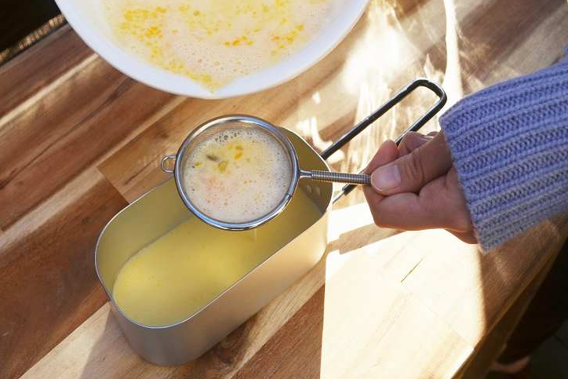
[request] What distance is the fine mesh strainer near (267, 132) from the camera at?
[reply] 616 millimetres
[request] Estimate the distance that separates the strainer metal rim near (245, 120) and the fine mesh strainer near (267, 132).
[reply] 16 millimetres
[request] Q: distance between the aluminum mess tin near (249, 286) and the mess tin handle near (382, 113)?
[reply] 156 millimetres
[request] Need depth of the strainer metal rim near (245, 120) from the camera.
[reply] 616 millimetres
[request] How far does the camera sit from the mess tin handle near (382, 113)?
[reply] 623 millimetres
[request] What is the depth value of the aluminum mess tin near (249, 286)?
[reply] 551 millimetres
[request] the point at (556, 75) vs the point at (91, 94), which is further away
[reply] the point at (91, 94)
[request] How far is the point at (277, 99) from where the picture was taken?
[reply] 677 millimetres
